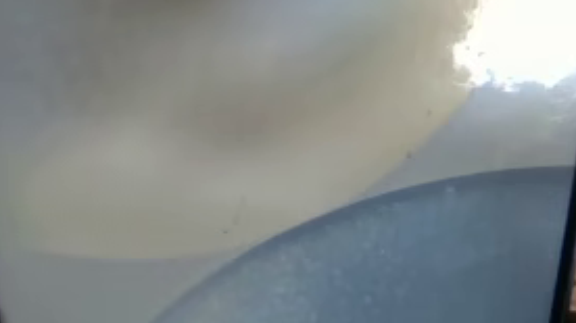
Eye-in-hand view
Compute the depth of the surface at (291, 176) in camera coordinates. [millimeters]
78 mm
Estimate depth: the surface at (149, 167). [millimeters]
78 mm
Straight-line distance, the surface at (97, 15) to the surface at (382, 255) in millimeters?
43 mm
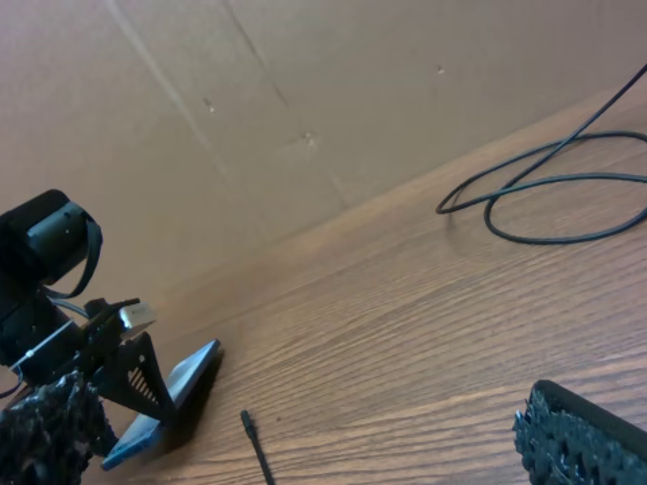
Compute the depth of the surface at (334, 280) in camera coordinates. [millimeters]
506 mm
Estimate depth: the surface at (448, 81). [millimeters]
546 mm
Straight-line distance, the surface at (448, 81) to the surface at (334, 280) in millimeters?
286 mm
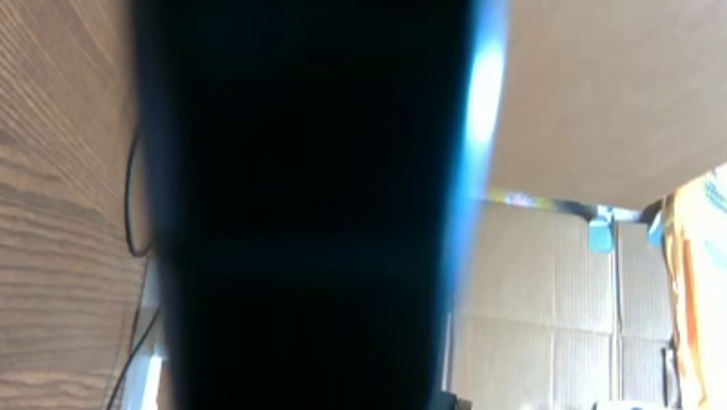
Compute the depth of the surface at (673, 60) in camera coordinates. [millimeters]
662 mm
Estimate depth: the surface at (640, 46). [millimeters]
644 mm
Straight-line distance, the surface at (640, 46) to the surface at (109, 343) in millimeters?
612 mm
